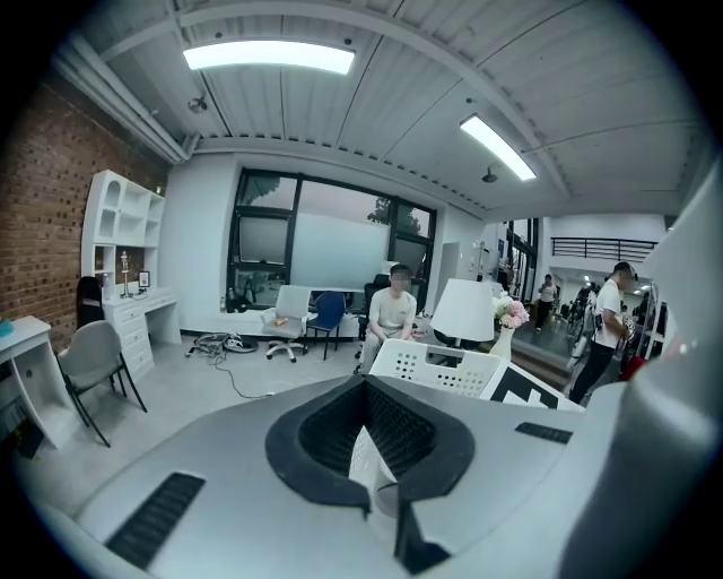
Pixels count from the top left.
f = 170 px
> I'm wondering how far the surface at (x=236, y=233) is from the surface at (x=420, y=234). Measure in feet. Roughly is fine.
10 ft
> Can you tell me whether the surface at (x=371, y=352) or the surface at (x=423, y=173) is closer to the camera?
The surface at (x=371, y=352)
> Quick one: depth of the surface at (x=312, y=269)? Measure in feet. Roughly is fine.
9 ft
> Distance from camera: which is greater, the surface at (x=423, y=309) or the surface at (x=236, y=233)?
The surface at (x=423, y=309)
